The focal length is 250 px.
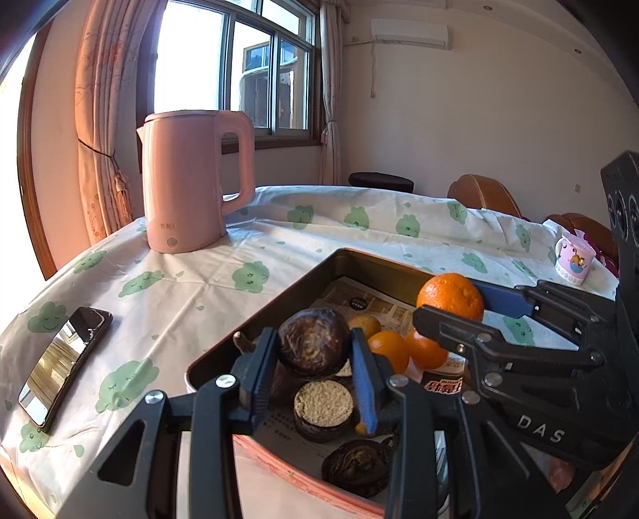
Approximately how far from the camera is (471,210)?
0.423m

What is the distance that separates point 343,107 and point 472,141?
138.2 centimetres

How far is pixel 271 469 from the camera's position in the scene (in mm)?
99

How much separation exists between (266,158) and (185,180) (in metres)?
1.415

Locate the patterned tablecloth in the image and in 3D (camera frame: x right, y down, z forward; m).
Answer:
(279, 248), at (-0.048, -0.036, 0.346)

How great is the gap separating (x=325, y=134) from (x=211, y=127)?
2136 millimetres

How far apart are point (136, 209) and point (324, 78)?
198.2 centimetres

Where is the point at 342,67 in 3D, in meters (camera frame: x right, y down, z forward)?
(0.291, -2.046, 1.772)

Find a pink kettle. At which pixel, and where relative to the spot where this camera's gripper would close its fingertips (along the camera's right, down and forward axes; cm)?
[191,179], offset (-17.3, -16.9, 17.2)

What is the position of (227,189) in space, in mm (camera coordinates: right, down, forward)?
(-492, -486, 1300)

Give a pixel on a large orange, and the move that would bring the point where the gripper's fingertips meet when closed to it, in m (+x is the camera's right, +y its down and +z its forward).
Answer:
(449,293), offset (0.078, -0.023, -0.007)

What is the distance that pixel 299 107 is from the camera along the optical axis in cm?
189.5

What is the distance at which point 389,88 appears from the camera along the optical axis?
186.3 centimetres

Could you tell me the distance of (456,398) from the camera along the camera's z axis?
0.221 feet

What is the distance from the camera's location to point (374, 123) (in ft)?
6.946

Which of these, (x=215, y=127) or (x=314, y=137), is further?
(x=314, y=137)

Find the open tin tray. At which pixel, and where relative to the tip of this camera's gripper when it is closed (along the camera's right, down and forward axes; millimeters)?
[255, 319], offset (-38, -4, 28)

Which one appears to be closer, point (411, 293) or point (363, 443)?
point (363, 443)

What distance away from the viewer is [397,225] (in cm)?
40.3

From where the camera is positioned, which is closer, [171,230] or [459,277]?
[459,277]

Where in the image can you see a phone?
[64, 359]

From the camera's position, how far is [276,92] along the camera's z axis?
1.459 meters
